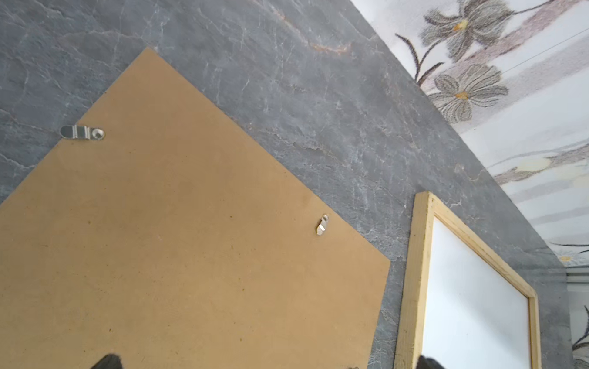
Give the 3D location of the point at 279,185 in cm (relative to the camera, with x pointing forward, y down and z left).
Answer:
(26.1, 0.1, 1.4)

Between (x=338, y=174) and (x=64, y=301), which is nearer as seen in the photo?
(x=64, y=301)

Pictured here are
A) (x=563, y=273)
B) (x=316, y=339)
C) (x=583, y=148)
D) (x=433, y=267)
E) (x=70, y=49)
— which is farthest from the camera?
(x=563, y=273)

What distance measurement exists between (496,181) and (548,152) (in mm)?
86

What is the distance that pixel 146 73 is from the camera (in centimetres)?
20.9

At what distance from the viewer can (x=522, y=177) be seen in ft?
1.976

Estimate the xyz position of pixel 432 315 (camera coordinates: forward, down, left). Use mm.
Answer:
(357, 148, -164)

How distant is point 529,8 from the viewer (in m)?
0.400

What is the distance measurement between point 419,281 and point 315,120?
200 mm

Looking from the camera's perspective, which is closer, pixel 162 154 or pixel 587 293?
pixel 162 154

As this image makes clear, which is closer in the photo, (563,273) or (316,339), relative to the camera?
(316,339)

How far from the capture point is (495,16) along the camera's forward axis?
16.30 inches

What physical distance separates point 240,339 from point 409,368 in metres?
0.184

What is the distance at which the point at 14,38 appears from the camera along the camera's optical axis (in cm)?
16.6

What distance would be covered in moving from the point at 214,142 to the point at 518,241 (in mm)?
618

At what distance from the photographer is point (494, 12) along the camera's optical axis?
1.349 ft

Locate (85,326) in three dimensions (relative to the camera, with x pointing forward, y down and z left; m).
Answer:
(0.152, 0.076, 0.120)

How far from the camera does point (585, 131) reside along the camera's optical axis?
50.3 centimetres

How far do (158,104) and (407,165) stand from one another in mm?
315

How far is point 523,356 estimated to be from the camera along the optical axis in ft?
1.558

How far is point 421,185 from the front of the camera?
414mm

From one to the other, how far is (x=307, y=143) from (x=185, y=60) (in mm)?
131

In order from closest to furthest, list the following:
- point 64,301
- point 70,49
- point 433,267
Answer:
1. point 64,301
2. point 70,49
3. point 433,267
